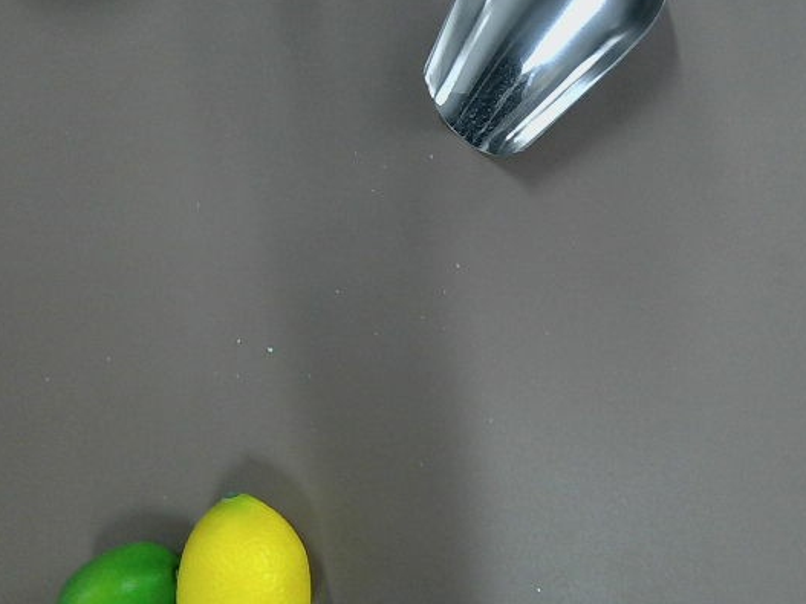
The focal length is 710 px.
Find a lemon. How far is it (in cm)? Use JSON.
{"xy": [245, 578], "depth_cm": 34.8}
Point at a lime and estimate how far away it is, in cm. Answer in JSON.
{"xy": [123, 589], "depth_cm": 36.8}
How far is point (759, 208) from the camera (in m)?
0.380
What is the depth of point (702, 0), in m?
0.387
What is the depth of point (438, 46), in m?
0.382
